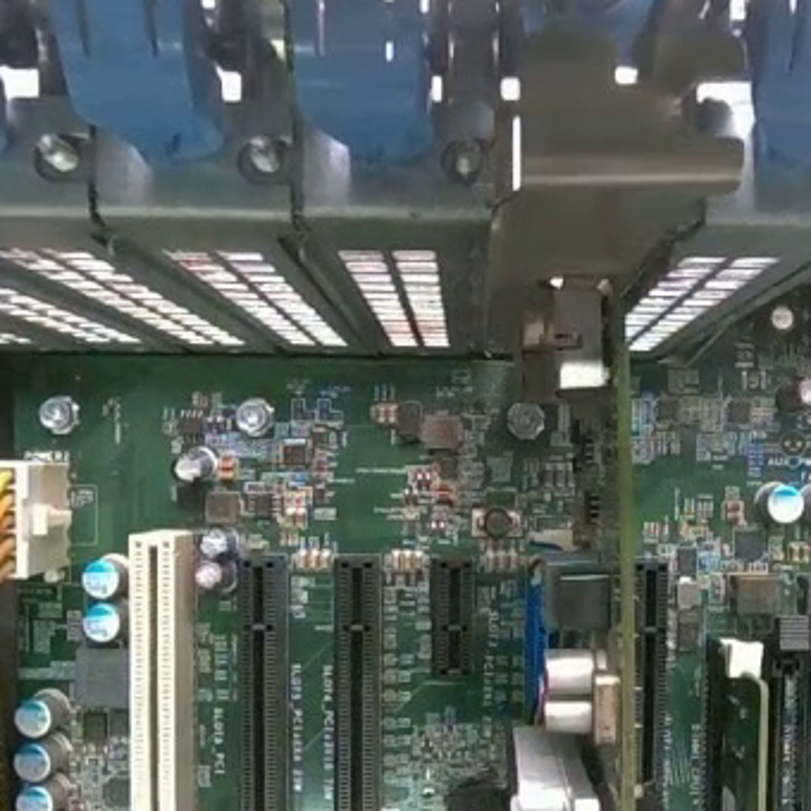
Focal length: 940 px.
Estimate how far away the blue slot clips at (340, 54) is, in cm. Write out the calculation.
Real size ≈ 1.1 cm
Opposite edges: (294, 58), (425, 48)
Size in the image = √((425 - 294)² + (58 - 48)²) = 131 px
Distance from the camera = focal length · real size / size in the image = 940 · 1.1 / 131 = 7.9 cm
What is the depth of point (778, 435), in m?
0.206
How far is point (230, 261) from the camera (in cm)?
11.4
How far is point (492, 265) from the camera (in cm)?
11.4
